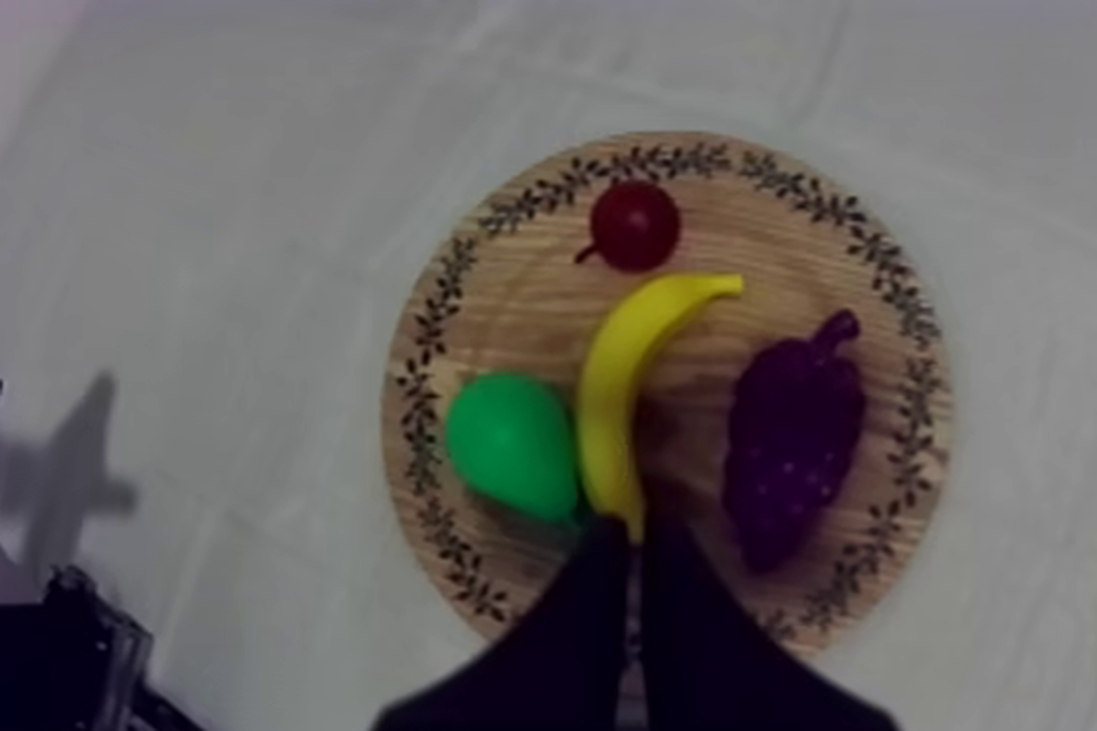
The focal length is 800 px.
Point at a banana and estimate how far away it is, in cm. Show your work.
Location: (620, 392)
Edge pixels: (591, 501), (683, 274)
Size in pixels = √((683 - 591)² + (501 - 274)²) = 245 px
Real size ≈ 12.4 cm
Depth = focal length × real size / size in pixels = 800 × 12.4 / 245 = 40.5 cm
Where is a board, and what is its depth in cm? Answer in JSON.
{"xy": [879, 309], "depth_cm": 41.2}
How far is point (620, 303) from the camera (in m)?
0.44
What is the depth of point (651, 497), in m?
0.41
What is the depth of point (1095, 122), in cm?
43.2
